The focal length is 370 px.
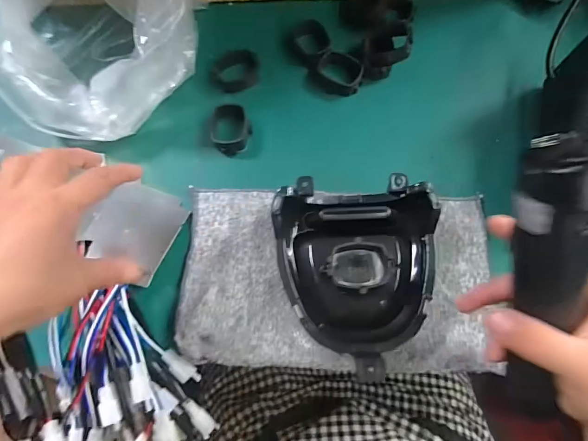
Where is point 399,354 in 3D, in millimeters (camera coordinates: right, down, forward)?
(86, 109, 301)

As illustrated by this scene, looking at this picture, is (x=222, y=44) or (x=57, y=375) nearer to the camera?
(x=57, y=375)

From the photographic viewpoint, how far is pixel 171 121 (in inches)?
14.96

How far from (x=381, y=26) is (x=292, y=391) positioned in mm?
456

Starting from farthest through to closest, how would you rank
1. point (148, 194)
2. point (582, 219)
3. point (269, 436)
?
point (269, 436) → point (148, 194) → point (582, 219)

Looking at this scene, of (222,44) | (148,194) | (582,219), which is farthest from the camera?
(222,44)

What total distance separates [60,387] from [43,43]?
348mm

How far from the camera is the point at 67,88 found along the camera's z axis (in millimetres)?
378

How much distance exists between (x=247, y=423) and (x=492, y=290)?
36.0cm

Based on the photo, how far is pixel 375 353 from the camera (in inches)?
10.66

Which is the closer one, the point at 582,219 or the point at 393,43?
the point at 582,219

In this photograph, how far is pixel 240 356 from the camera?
30.1 centimetres

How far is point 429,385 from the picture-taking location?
1.650ft

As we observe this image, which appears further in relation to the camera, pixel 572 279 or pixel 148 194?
pixel 148 194

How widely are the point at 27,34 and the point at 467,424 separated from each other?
687mm

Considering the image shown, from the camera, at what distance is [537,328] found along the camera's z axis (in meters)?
0.198

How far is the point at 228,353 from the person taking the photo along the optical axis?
0.300 metres

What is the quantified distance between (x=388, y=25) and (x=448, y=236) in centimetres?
23.3

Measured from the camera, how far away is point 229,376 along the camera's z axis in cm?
52.0

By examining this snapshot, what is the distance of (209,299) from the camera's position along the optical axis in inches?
12.07

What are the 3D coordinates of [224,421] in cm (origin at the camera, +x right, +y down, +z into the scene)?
(-8.8, 25.5, 46.7)

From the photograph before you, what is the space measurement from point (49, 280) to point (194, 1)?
351mm

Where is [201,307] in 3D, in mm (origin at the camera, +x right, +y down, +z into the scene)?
(-76, 71, 301)
